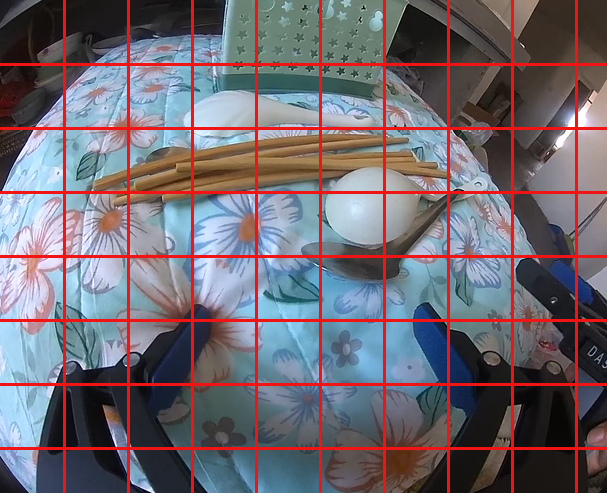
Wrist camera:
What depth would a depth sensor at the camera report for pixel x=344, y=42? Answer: 7.8 inches
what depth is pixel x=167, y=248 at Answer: 4.2 inches
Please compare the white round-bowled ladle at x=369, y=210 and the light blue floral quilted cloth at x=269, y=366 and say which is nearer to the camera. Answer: the light blue floral quilted cloth
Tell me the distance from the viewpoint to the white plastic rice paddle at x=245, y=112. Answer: 7.0 inches
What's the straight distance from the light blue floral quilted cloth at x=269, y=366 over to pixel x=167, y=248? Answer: 2.8 inches
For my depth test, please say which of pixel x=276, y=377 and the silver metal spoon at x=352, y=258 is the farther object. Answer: the silver metal spoon at x=352, y=258
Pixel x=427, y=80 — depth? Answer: 22.5 inches
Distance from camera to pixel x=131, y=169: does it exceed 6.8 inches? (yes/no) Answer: no
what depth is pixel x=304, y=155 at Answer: 6.7 inches
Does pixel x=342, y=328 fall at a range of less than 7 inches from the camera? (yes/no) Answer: yes
